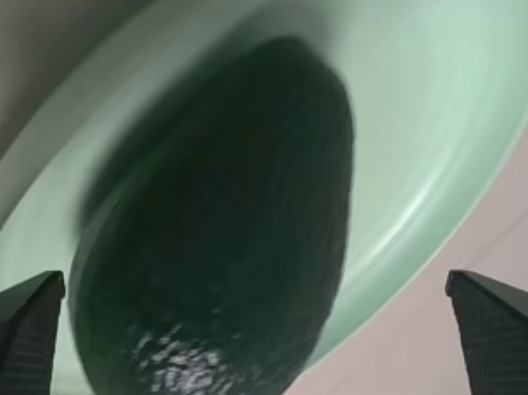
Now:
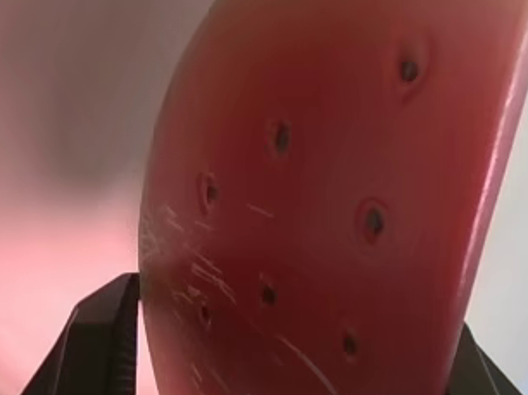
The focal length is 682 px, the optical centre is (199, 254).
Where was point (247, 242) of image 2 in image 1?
out of view
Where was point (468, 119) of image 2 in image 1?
out of view
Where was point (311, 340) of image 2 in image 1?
out of view
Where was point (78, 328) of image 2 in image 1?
on the gripper
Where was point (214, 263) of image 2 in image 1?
out of view
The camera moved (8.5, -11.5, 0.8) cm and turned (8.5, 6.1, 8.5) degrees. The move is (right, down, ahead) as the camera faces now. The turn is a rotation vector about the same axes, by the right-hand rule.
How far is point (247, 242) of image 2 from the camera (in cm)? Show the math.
In image 1: out of view, so can't triangulate
Estimated depth ≈ 9.9 cm
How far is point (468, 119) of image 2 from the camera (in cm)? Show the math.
In image 1: out of view, so can't triangulate
Estimated depth ≈ 7.3 cm
